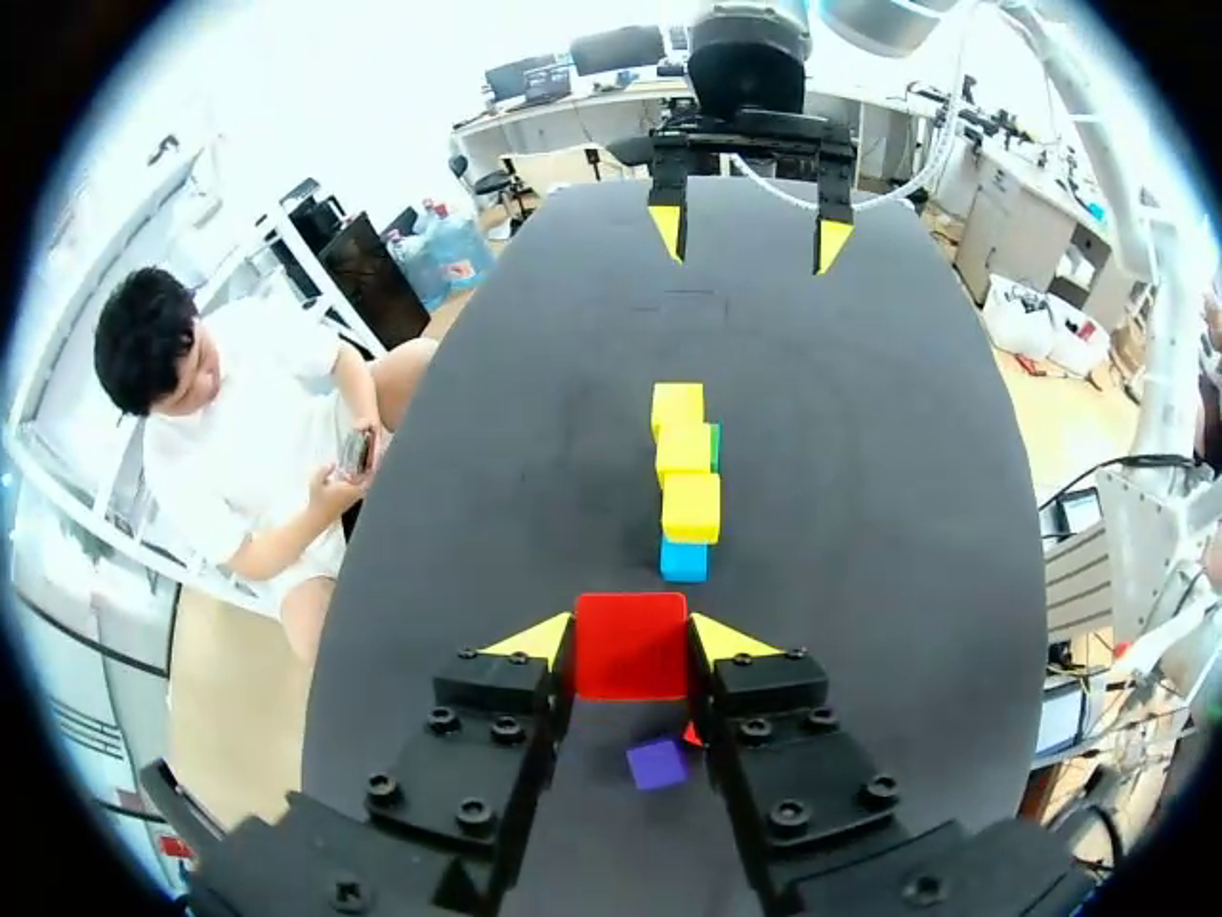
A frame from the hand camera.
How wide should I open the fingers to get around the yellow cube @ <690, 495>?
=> 2.9 cm wide.
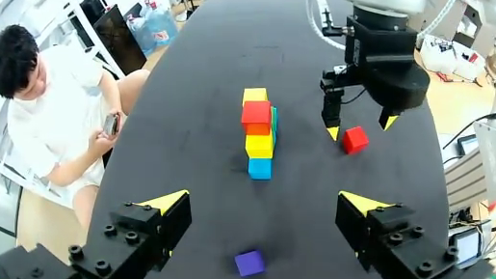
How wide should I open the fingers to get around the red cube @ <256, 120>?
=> 3.2 cm wide.
